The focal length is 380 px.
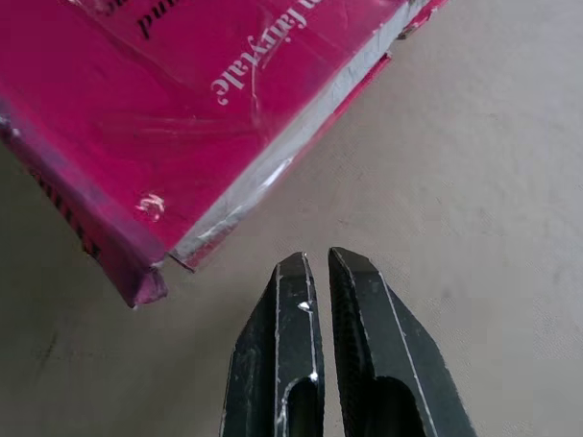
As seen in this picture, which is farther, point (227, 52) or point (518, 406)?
point (518, 406)

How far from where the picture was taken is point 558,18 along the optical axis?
0.14 m

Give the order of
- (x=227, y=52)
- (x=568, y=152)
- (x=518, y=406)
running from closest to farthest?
1. (x=227, y=52)
2. (x=518, y=406)
3. (x=568, y=152)

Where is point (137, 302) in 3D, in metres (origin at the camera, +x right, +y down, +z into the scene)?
(-0.029, 0.016, 0.071)

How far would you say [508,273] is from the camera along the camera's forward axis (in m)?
0.12

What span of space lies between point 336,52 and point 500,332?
91 millimetres

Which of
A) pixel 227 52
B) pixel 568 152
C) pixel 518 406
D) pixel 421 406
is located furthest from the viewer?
pixel 568 152

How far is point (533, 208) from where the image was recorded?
0.12 meters

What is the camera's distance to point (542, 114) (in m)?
0.13

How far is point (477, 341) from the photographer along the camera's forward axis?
110 millimetres

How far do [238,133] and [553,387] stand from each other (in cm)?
11.1

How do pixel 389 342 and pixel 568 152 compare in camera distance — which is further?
pixel 568 152

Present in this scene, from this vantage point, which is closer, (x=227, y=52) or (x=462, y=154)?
(x=227, y=52)

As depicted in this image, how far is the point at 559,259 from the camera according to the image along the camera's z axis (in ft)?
0.39

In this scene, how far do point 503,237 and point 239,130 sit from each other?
0.305ft

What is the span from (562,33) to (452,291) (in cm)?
10.9

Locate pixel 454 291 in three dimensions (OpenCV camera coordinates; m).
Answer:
(0.049, 0.022, 0.114)

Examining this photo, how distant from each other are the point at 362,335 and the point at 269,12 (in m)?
0.07

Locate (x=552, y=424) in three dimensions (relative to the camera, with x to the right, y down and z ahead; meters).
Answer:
(0.071, 0.057, 0.104)

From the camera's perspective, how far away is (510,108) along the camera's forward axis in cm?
13.3

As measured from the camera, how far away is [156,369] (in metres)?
0.09

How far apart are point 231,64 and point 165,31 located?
1.5 centimetres

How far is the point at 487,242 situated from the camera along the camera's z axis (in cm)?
11.9
